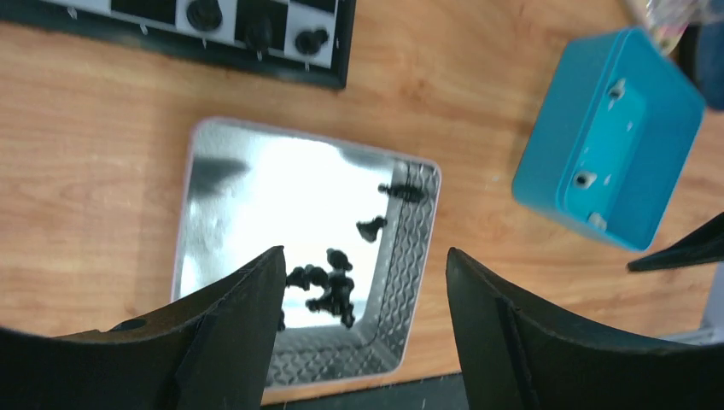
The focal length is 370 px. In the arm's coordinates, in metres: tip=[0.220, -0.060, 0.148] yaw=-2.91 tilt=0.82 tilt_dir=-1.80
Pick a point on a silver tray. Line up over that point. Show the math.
Silver tray: pixel (283, 184)
Where the gripper would land: (283, 200)
Gap right in the picture ≈ 0.000 m
Gap up in the picture ≈ 0.012 m
Picture right, in the arm's axes = (cos(yaw), sin(yaw)) = (cos(-2.91), sin(-2.91)) = (-0.973, -0.230)
Picture up, in the arm's axes = (-sin(yaw), cos(yaw)) = (0.230, -0.973)
Move = gap right · picture right + gap up · picture up = 0.000 · (-0.973, -0.230) + 0.012 · (0.230, -0.973) = (0.003, -0.012) m
New position = tip + move = (0.220, -0.060) + (0.003, -0.012) = (0.223, -0.072) m
Length of the move = √(0.003² + (-0.012)²) = 0.012 m
Lined up before the move (within 0.02 m)? 0.012 < 0.02, so yes
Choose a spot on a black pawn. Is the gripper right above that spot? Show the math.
Black pawn: pixel (368, 228)
Where the gripper would land: (283, 200)
Gap right in the picture ≈ 0.068 m
Gap up in the picture ≈ -0.026 m
Picture right, in the arm's axes = (cos(yaw), sin(yaw)) = (cos(-2.91), sin(-2.91)) = (-0.973, -0.230)
Picture up, in the arm's axes = (-sin(yaw), cos(yaw)) = (0.230, -0.973)
Move = gap right · picture right + gap up · picture up = 0.068 · (-0.973, -0.230) + (-0.026) · (0.230, -0.973) = (-0.072, 0.010) m
New position = tip + move = (0.220, -0.060) + (-0.072, 0.010) = (0.148, -0.050) m
Length of the move = √((-0.072)² + 0.010²) = 0.073 m
Lined up (within 0.02 m)? 0.073 ≥ 0.02, so no
